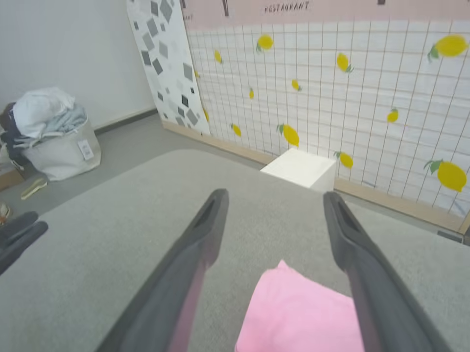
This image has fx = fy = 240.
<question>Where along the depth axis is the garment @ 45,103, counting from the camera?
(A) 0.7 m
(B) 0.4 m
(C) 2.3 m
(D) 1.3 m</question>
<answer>D</answer>
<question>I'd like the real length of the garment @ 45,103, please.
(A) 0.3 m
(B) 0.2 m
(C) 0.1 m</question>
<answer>A</answer>
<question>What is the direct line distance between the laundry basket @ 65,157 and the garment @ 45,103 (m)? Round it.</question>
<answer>0.3 m</answer>
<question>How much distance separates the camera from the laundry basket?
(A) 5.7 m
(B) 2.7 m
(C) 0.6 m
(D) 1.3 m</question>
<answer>D</answer>
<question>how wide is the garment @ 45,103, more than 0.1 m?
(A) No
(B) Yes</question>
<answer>B</answer>
